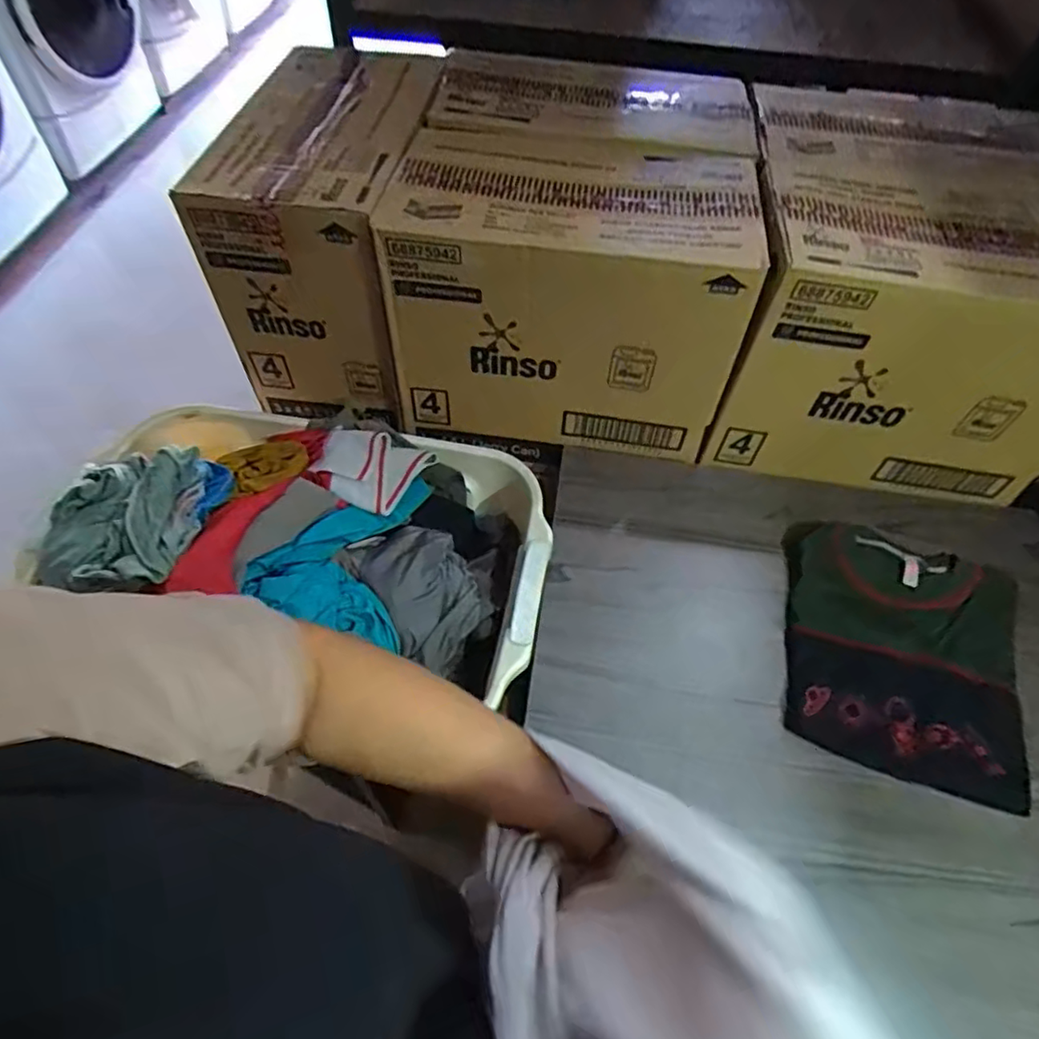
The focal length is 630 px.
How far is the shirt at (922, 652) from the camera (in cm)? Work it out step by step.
Edge pixels: (789, 529), (1028, 814)
Actual size ~ 39.3 cm
Size in pixels = sqrt((1028 - 789)**2 + (814 - 529)**2) = 372 px
Distance = focal length * actual size / size in pixels = 630 * 39.3 / 372 = 66.6 cm
